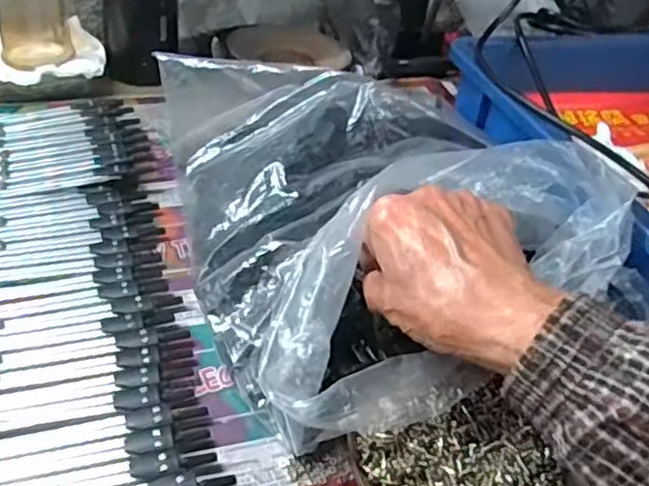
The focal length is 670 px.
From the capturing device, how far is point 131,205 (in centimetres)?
45.3

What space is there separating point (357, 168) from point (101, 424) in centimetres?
21.8

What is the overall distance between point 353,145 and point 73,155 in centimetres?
20.0

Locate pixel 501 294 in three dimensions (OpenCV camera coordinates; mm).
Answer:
(74, 22, 288)

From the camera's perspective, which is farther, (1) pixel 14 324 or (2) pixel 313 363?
(1) pixel 14 324

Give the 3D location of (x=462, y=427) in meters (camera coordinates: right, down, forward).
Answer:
(0.069, 0.093, 0.340)

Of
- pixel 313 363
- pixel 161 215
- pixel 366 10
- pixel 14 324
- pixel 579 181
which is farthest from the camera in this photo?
pixel 366 10

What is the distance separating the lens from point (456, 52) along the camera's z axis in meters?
0.563

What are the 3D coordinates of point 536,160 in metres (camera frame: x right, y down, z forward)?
(0.120, -0.047, 0.391)

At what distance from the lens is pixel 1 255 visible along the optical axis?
402 mm

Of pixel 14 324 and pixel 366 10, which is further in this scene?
pixel 366 10

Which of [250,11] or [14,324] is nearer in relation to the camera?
[14,324]

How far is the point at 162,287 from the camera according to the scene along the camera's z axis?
0.400 metres

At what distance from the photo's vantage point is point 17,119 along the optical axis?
0.504 m

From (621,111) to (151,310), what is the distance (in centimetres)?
50.8

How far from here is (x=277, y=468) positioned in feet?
1.067

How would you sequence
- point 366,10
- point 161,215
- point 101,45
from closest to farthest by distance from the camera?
point 161,215 → point 101,45 → point 366,10

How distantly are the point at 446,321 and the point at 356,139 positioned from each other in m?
0.187

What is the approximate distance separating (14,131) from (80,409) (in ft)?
0.850

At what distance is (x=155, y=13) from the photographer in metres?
0.555

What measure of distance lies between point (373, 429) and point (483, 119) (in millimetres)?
304

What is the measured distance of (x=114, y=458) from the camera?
30.8 cm

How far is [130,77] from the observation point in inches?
23.15
